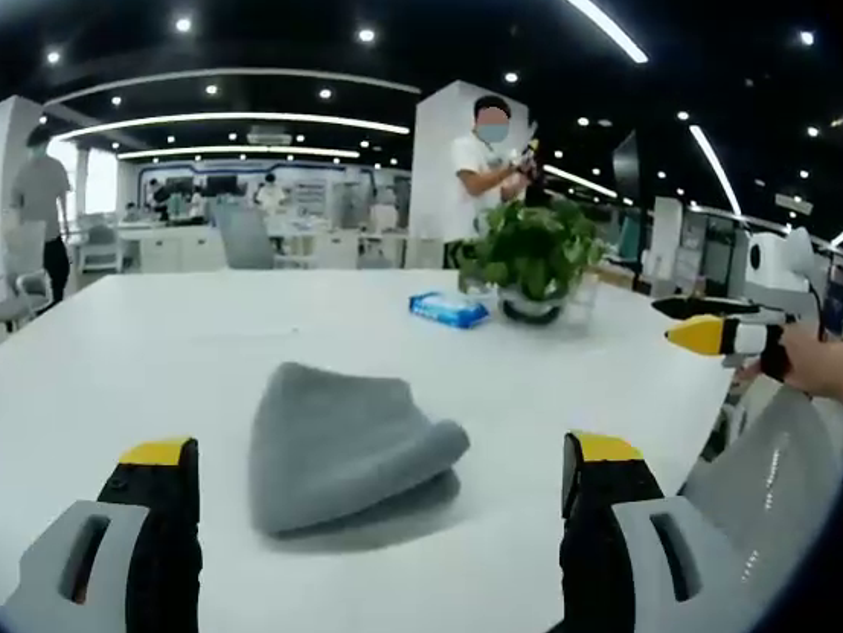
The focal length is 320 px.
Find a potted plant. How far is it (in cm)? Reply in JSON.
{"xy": [534, 252], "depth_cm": 65.0}
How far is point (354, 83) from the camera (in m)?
3.691
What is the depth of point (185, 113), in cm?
379.0
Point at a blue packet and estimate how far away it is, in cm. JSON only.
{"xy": [456, 311], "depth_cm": 68.5}
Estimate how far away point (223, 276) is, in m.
0.980
